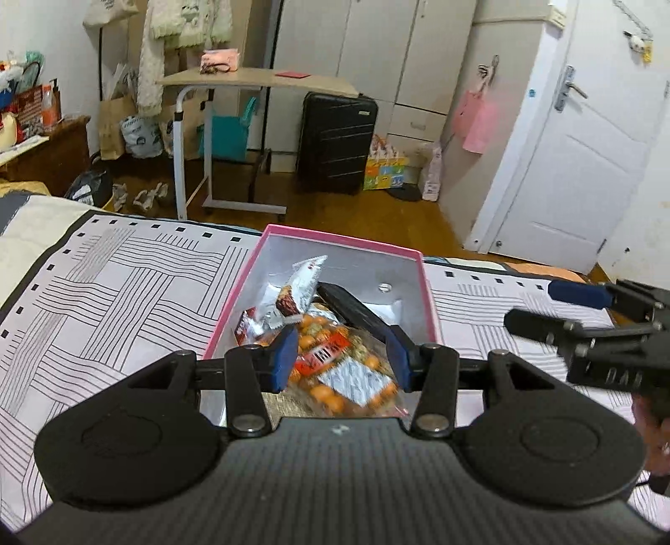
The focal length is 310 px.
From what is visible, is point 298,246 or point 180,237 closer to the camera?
point 298,246

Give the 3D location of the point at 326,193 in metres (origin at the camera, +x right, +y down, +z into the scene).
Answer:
(-0.045, -0.413, 1.611)

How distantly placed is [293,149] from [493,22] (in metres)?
1.315

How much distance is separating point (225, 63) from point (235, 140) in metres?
0.510

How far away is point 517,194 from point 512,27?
813mm

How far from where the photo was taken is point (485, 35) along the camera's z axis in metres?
1.139

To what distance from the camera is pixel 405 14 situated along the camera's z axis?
1.164 meters

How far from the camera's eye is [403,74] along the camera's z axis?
1.402 meters

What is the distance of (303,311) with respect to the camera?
1.028 feet

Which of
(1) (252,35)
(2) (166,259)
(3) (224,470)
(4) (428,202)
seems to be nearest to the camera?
(3) (224,470)

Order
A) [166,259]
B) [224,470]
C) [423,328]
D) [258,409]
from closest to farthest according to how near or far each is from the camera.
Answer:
[224,470] → [258,409] → [423,328] → [166,259]

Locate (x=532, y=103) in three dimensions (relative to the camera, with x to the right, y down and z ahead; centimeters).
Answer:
(80.4, -67.5, 94.6)

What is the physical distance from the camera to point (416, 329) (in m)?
0.348

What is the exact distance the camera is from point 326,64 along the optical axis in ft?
4.341

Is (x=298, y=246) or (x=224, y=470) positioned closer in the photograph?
(x=224, y=470)

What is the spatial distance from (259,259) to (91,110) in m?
1.620

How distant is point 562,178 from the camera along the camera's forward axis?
3.737ft

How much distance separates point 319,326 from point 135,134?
4.821 ft

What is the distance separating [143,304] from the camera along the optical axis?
368 mm

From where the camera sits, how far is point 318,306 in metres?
0.367

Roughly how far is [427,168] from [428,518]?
185.1 centimetres

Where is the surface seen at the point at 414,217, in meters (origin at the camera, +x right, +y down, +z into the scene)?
(0.414, -0.287, 1.591)

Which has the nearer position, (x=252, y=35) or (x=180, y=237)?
(x=180, y=237)
